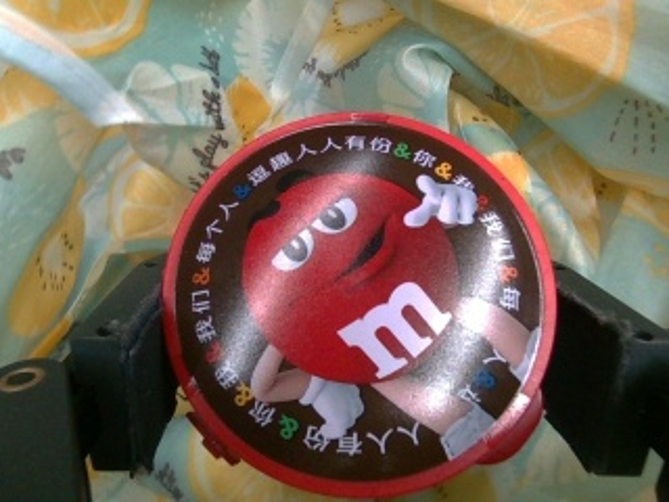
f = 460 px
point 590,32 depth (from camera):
4 in.
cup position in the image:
Not in view.
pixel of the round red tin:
358,304
